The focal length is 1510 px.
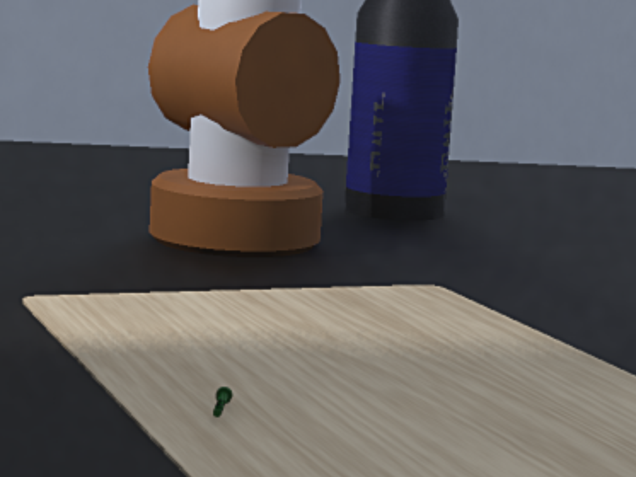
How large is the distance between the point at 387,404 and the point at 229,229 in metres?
0.266

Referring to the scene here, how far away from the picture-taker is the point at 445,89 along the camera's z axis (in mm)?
935

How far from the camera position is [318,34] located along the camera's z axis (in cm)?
79.2

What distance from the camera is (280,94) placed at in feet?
2.566

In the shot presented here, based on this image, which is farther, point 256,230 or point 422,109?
point 422,109

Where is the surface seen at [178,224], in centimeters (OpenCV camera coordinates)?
(-7.3, -0.8, 79.0)

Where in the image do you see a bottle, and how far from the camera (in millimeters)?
(403, 87), 922 millimeters

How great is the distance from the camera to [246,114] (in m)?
0.770

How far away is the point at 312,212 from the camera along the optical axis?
2.642 feet

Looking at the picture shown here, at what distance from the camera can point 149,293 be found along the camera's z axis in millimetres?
681

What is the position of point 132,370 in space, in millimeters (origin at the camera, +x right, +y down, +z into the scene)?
(-68, 49, 553)

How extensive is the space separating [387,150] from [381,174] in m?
0.016

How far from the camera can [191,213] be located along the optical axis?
30.87 inches

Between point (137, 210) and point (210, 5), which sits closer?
point (210, 5)

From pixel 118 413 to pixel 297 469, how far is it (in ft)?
0.257

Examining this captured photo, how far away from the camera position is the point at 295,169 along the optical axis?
1.142 meters

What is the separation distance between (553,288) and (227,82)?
19.4cm
